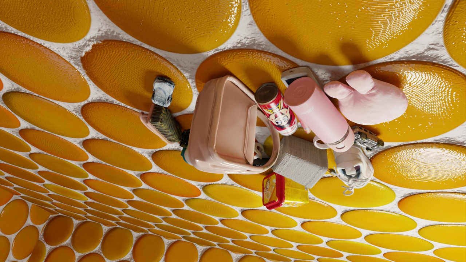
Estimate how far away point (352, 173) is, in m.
0.807
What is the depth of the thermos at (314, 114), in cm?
67.1
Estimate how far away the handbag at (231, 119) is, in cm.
73.0
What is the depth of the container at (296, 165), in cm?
85.5
